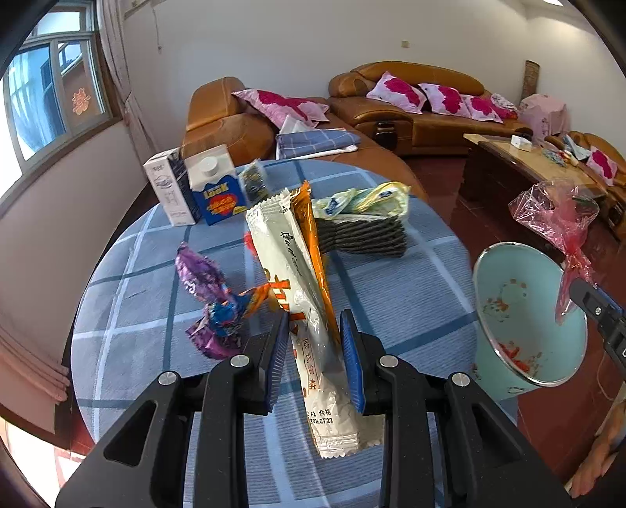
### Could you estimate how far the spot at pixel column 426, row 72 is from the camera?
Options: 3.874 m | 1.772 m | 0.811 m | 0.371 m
1.772 m

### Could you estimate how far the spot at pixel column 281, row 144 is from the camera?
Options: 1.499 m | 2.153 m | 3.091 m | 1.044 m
1.044 m

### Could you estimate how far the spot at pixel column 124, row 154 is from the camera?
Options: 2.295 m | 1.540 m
1.540 m

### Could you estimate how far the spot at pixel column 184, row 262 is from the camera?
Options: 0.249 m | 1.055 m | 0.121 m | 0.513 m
0.249 m

